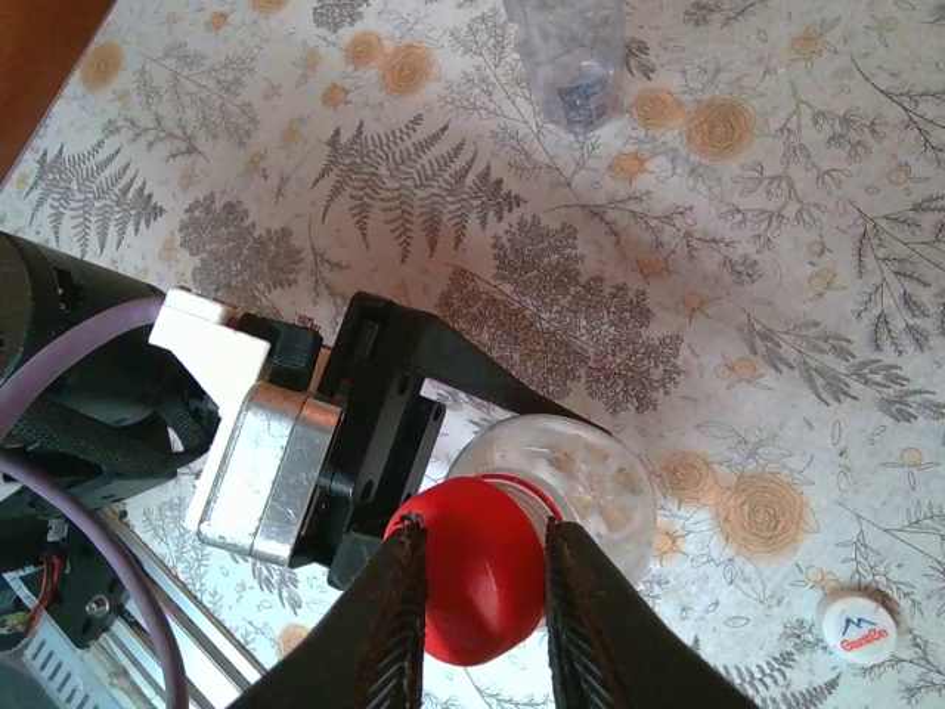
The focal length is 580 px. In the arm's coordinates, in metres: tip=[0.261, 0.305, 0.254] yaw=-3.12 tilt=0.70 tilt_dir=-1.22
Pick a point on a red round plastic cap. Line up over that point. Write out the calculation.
Red round plastic cap: at (480, 584)
Spot straight below the gripper: (486, 552)
Offset right in the image: about 0.000 m
Offset up in the image: about -0.005 m
Image right, in the arm's axes = (cos(yaw), sin(yaw)) = (cos(-3.12), sin(-3.12)) = (-1.000, -0.022)
Image up, in the arm's axes = (-sin(yaw), cos(yaw)) = (0.022, -1.000)
Move = offset right * image right + offset up * image up = 0.000 * (-1.000, -0.022) + (-0.005) * (0.022, -1.000) = (0.000, 0.005) m
Target = tip + move = (0.261, 0.305) + (0.000, 0.005) = (0.261, 0.310) m
Distance to move = sqrt(0.000^2 + 0.005^2) = 0.005 m
Lined up to begin with (within 0.02 m)? 0.005 < 0.02, so yes
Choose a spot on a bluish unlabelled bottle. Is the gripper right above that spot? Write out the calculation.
Bluish unlabelled bottle: at (569, 59)
Spot straight below the gripper: (486, 552)
Offset right in the image: about 0.004 m
Offset up in the image: about 0.215 m
Image right, in the arm's axes = (cos(yaw), sin(yaw)) = (cos(-3.12), sin(-3.12)) = (-1.000, -0.022)
Image up, in the arm's axes = (-sin(yaw), cos(yaw)) = (0.022, -1.000)
Move = offset right * image right + offset up * image up = 0.004 * (-1.000, -0.022) + 0.215 * (0.022, -1.000) = (0.001, -0.215) m
Target = tip + move = (0.261, 0.305) + (0.001, -0.215) = (0.262, 0.090) m
Distance to move = sqrt(0.001^2 + (-0.215)^2) = 0.215 m
Lined up (within 0.02 m)? 0.215 >= 0.02, so no
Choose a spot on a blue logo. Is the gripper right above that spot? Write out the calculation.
Blue logo: at (858, 625)
Spot straight below the gripper: (486, 552)
Offset right in the image: about 0.121 m
Offset up in the image: about -0.064 m
Image right, in the arm's axes = (cos(yaw), sin(yaw)) = (cos(-3.12), sin(-3.12)) = (-1.000, -0.022)
Image up, in the arm's axes = (-sin(yaw), cos(yaw)) = (0.022, -1.000)
Move = offset right * image right + offset up * image up = 0.121 * (-1.000, -0.022) + (-0.064) * (0.022, -1.000) = (-0.122, 0.061) m
Target = tip + move = (0.261, 0.305) + (-0.122, 0.061) = (0.139, 0.366) m
Distance to move = sqrt((-0.122)^2 + 0.061^2) = 0.136 m
Lined up (within 0.02 m)? 0.136 >= 0.02, so no
